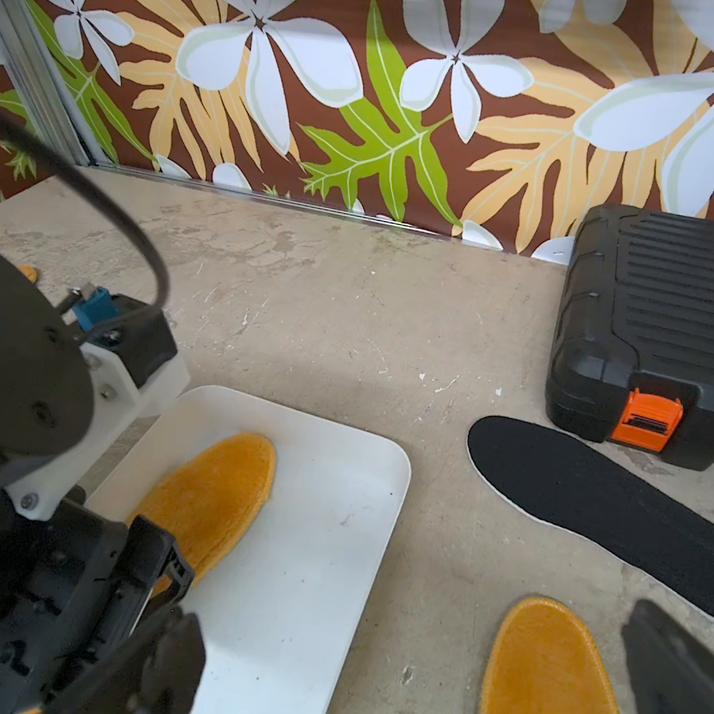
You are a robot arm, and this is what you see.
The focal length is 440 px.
Question: If the black insole were pushed a little toward the right edge of the frame, would it get farther from the centre?
A) yes B) no
Answer: A

Question: If this photo were cropped to just its right half, would most of the black insole survive the crop?
A) yes B) no
Answer: A

